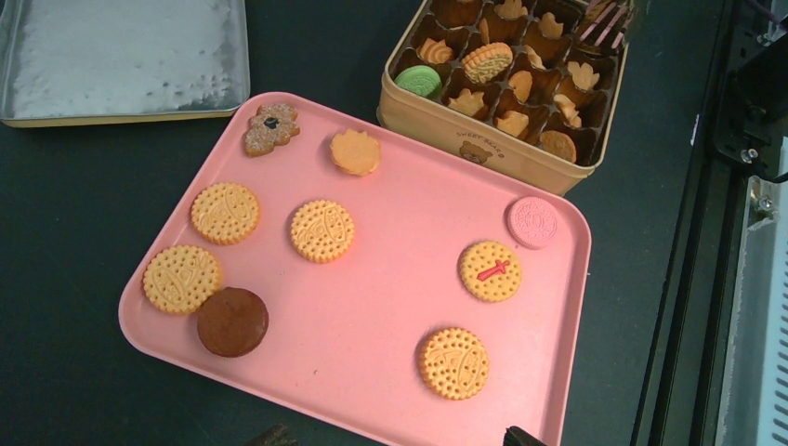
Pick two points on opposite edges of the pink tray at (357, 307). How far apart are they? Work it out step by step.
True size: about 30.4 cm
Opposite edges: (176, 208), (573, 358)
Size in pixels = sqrt((573 - 176)^2 + (358 - 208)^2) = 424 px
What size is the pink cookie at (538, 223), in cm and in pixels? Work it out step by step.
True size: about 4.1 cm
Opposite edges: (507, 223), (556, 223)
Size in pixels = 556 - 507 = 49 px
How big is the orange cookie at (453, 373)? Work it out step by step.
True size: about 4.7 cm
Opposite edges: (453, 328), (453, 400)
Size in pixels = 400 - 328 = 72 px
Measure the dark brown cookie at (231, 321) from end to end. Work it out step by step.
True size: about 4.4 cm
Opposite edges: (208, 298), (255, 346)
Size in pixels = sqrt((255 - 208)^2 + (346 - 298)^2) = 67 px
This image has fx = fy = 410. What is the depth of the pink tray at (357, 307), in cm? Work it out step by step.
Depth = focal length * true size / size in pixels = 410 * 30.4 / 424 = 29.4 cm
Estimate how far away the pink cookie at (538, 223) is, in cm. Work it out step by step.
Depth = focal length * true size / size in pixels = 410 * 4.1 / 49 = 34.3 cm
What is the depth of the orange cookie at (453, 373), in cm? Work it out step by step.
Depth = focal length * true size / size in pixels = 410 * 4.7 / 72 = 26.8 cm
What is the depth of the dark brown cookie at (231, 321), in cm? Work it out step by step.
Depth = focal length * true size / size in pixels = 410 * 4.4 / 67 = 26.9 cm
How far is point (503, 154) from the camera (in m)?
0.32
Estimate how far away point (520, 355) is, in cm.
29.4
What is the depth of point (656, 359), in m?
0.31
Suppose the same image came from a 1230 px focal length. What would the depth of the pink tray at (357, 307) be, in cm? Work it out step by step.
Depth = focal length * true size / size in pixels = 1230 * 30.4 / 424 = 88.2 cm
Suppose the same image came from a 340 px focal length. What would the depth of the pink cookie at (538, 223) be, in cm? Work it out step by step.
Depth = focal length * true size / size in pixels = 340 * 4.1 / 49 = 28.4 cm
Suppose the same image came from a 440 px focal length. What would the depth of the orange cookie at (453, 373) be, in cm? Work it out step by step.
Depth = focal length * true size / size in pixels = 440 * 4.7 / 72 = 28.7 cm
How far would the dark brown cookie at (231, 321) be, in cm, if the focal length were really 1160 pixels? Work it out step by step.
Depth = focal length * true size / size in pixels = 1160 * 4.4 / 67 = 76.2 cm
